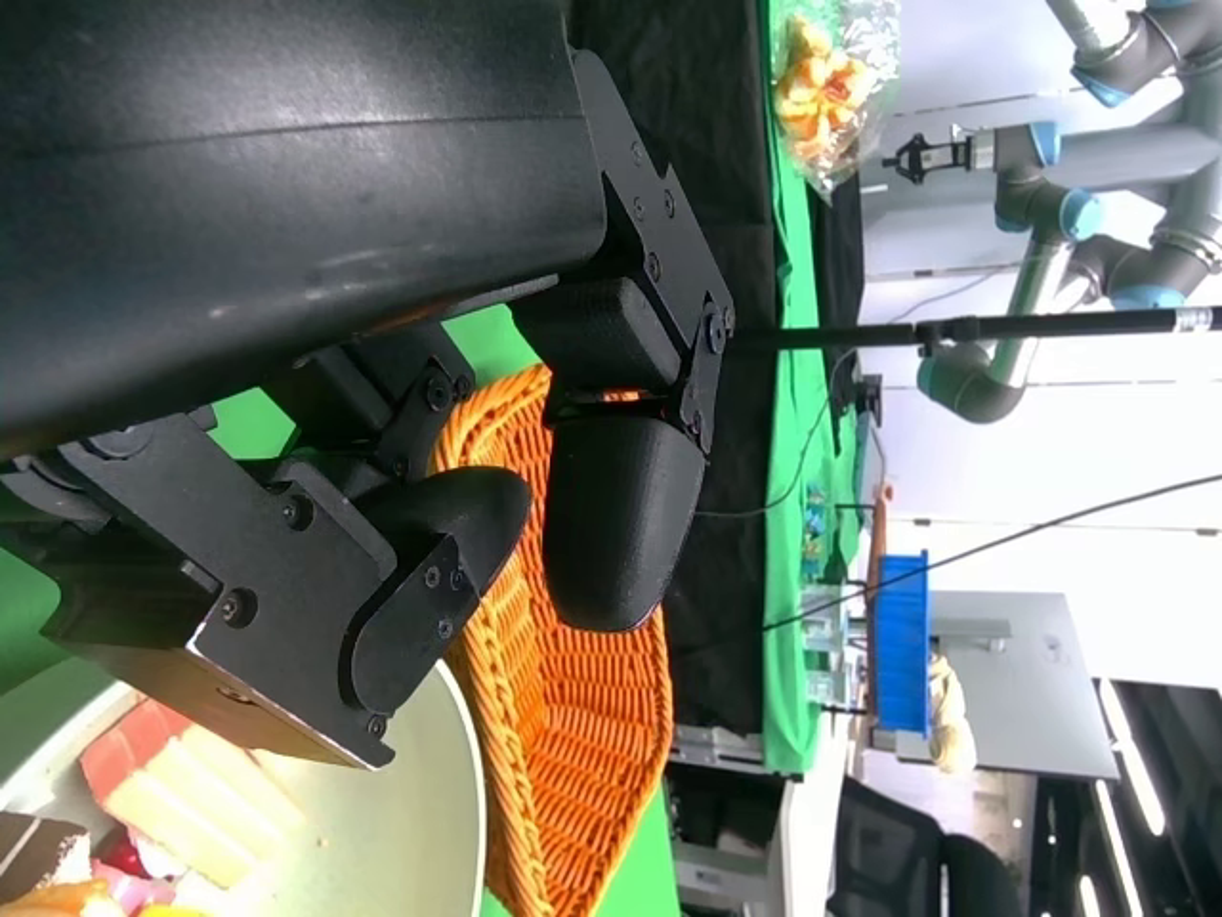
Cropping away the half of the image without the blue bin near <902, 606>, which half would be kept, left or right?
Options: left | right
right
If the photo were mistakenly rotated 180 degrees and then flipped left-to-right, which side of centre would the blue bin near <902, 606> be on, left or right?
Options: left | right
right
